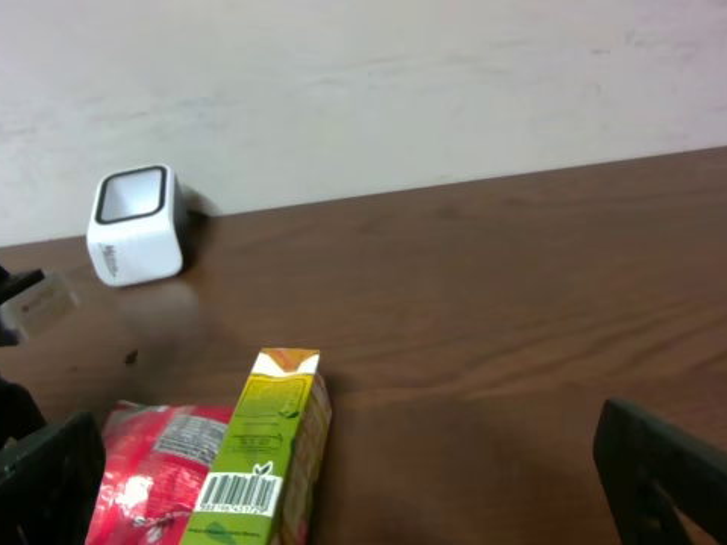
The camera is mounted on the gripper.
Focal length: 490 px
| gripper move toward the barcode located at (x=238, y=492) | left by 1.8 inches, down by 4.3 inches, forward by 3.3 inches |
